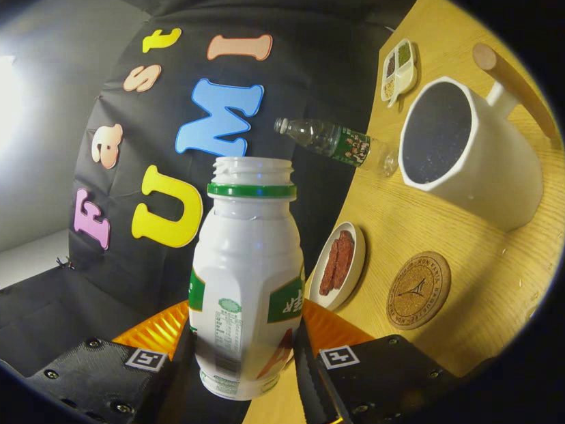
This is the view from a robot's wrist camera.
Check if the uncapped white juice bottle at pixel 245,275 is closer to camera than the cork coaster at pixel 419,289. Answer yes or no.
Yes
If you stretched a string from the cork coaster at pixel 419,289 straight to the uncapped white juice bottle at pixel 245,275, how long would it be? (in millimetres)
Roughly 197 mm in a straight line.
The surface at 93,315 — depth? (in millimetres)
Maybe 628 mm.
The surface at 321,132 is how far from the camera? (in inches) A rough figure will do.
It's 13 in away.
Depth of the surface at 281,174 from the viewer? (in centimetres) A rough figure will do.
9 cm.
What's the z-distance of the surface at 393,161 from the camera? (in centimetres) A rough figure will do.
Roughly 33 cm.
